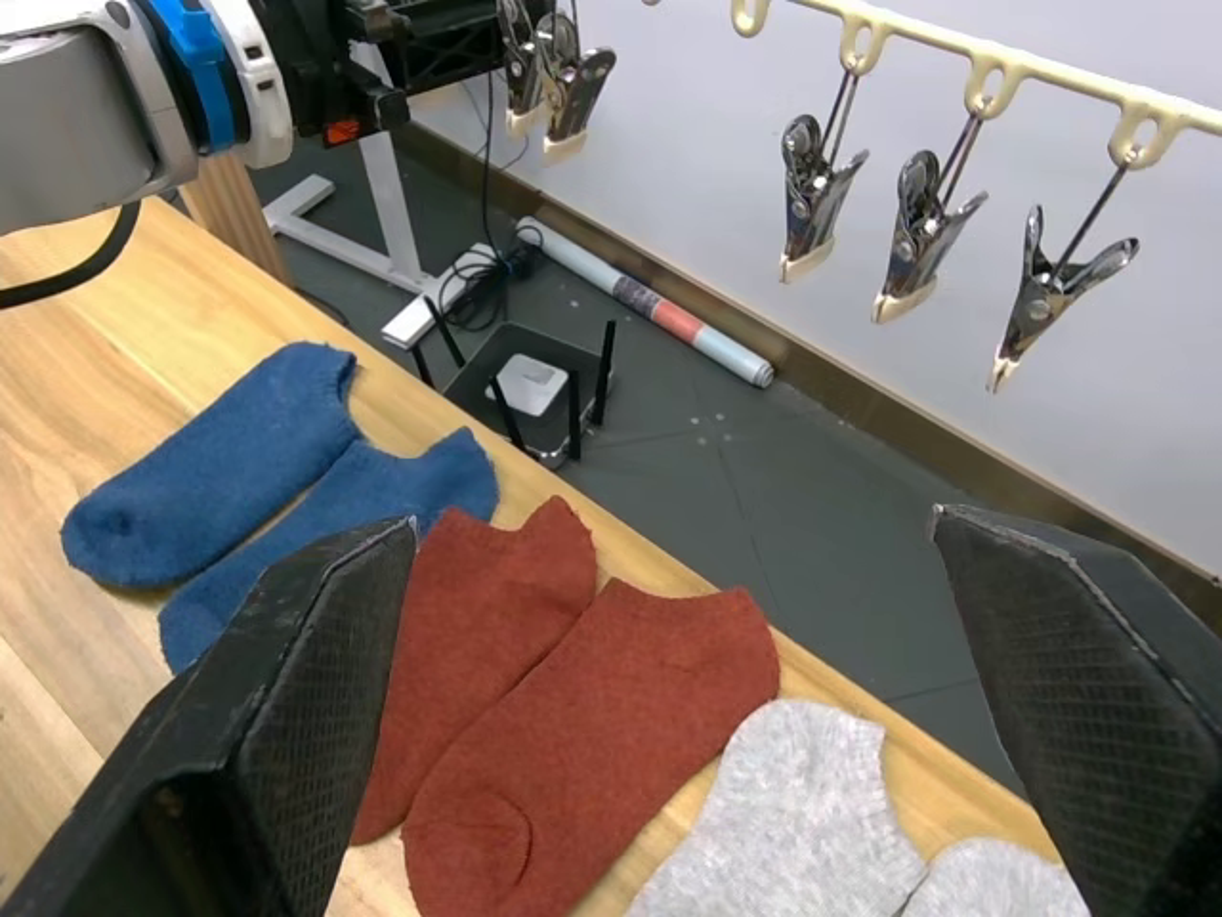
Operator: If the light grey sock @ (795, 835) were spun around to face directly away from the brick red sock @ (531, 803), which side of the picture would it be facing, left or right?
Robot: right
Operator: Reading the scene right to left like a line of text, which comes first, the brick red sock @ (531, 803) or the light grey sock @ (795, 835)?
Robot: the light grey sock
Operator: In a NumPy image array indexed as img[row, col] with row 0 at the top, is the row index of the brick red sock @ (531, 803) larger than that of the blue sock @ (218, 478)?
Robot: yes
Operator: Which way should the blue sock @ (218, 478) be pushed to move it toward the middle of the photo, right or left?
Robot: right
